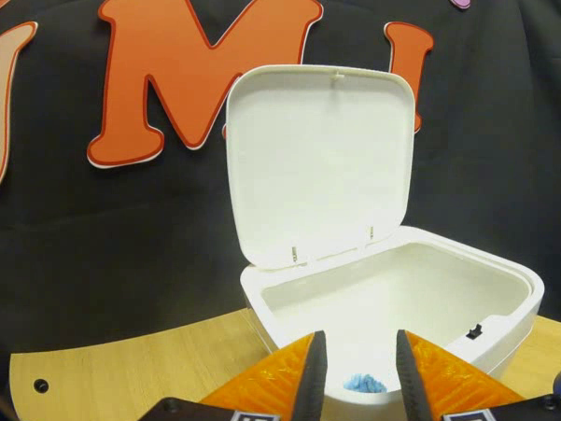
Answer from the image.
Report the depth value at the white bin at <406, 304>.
33.9 cm.
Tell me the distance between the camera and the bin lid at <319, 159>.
25.8 cm.
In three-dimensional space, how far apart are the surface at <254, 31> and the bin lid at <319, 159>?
29.6 cm.
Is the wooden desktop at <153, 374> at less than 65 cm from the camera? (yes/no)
Yes.
